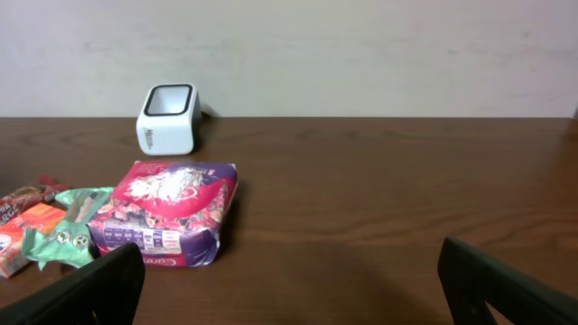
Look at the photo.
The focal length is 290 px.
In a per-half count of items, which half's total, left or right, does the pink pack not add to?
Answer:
right
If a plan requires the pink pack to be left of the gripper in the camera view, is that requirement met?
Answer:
yes
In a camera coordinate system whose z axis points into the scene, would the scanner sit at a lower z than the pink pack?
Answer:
no
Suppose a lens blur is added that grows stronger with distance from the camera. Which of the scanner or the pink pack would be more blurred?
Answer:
the scanner
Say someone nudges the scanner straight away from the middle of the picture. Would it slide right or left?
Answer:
left
